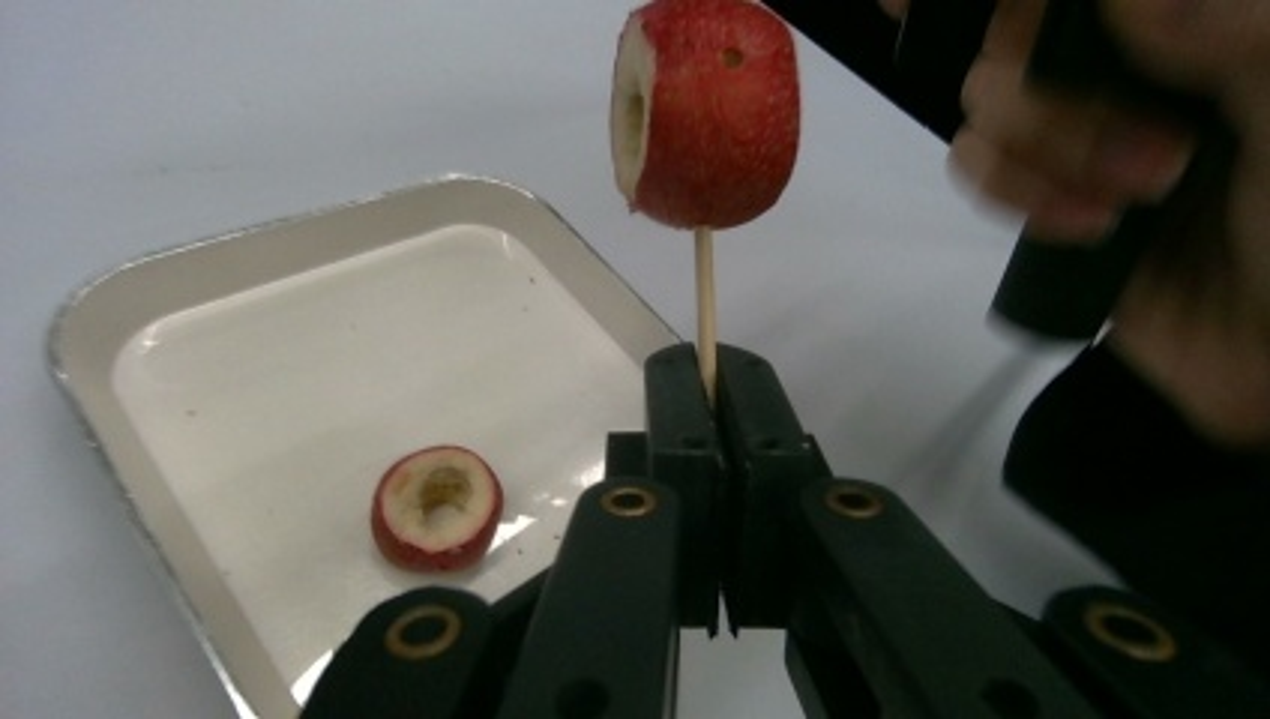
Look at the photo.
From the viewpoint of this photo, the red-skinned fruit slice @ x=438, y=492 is 163mm away.
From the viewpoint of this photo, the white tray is 210mm away.
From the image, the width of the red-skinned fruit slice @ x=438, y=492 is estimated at 29mm.
